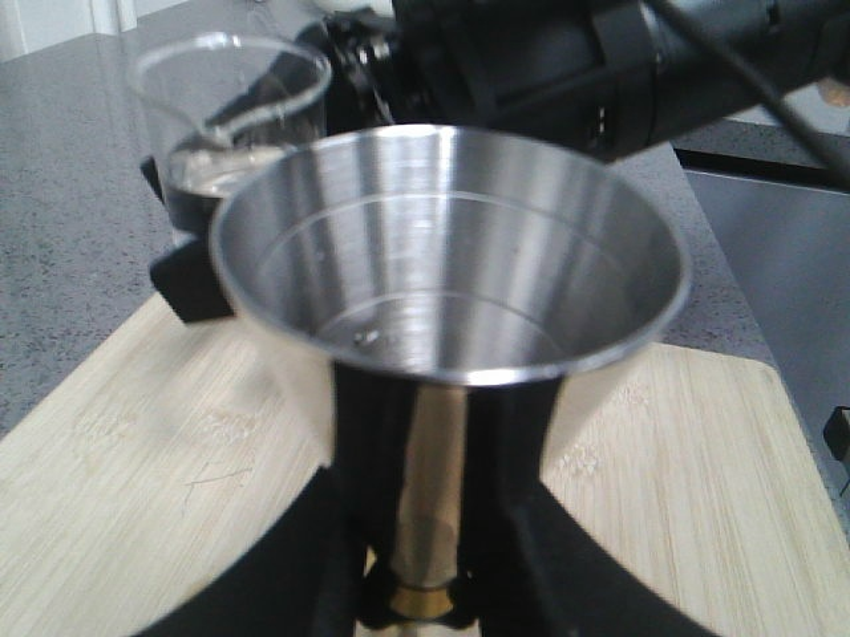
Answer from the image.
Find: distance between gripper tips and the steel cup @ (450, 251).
0.047 m
